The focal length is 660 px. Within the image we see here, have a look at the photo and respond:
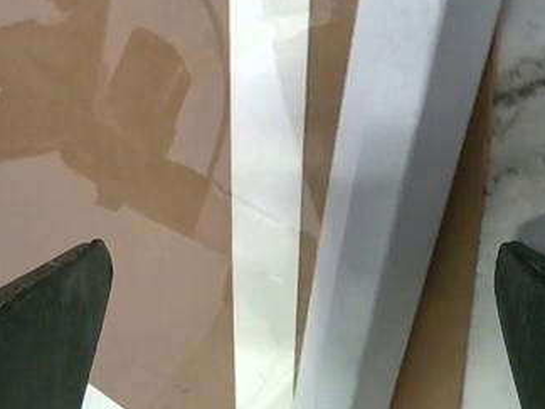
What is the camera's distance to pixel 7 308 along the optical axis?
109 millimetres

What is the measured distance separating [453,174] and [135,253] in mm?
138

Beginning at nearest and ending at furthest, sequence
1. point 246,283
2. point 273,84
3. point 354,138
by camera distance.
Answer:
point 354,138
point 273,84
point 246,283

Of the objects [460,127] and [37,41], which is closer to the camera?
[460,127]

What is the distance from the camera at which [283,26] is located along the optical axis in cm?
16.1

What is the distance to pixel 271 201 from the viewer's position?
0.616 ft

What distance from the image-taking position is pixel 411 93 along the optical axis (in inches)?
4.94

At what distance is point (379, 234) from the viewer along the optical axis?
144mm

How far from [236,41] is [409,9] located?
0.066 metres

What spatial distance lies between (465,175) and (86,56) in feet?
0.450

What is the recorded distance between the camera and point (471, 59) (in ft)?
0.416

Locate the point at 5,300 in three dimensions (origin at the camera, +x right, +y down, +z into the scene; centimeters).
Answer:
(-4.4, 1.6, 11.3)

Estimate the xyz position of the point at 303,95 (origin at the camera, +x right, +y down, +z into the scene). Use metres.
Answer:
(0.008, -0.028, 0.165)

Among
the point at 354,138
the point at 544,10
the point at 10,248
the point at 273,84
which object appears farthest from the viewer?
the point at 10,248

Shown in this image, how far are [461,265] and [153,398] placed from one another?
0.169 meters

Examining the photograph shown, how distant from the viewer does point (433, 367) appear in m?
0.173

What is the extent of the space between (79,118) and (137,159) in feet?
0.104

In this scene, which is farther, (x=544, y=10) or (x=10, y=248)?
(x=10, y=248)

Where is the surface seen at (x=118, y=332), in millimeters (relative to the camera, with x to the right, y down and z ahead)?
(-63, 52, 279)

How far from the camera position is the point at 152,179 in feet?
0.731

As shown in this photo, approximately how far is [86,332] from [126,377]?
0.157 m

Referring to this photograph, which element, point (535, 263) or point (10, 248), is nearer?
point (535, 263)

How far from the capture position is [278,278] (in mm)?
198
